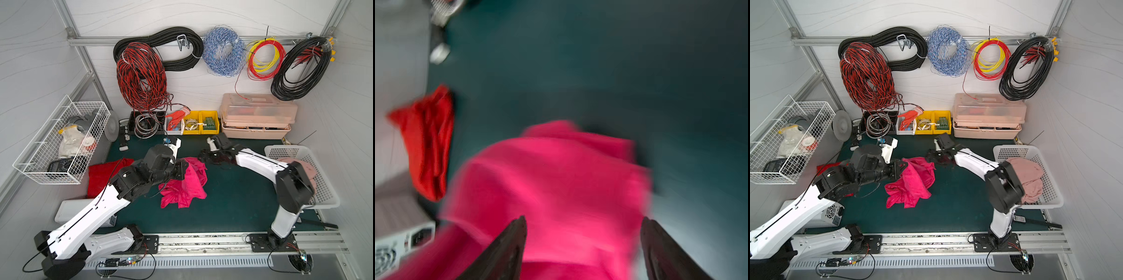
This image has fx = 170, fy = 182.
### What distance is the red t-shirt @ <425, 143> from the camera at?
1) 78.6 cm
2) 20.5 cm
3) 40.1 cm
3

### What distance is the point at <680, 69> from the camera at?
1) 28.4 cm
2) 15.5 cm
2

### What distance is the point at <672, 250> from the camera at?
1) 3.7 cm
2) 6.9 cm
2

### What distance is the point at <421, 153> from the camera at?
1) 24.2 cm
2) 40.0 cm
2

### What distance is the point at <378, 121> from the camera at?
1) 32.0 cm
2) 46.6 cm
2

### What distance is the point at <491, 35> from the camera at?
1) 20.2 cm
2) 33.2 cm
2

### please estimate depth for the point at <738, 238>
1) 13.1 cm
2) 20.2 cm
1

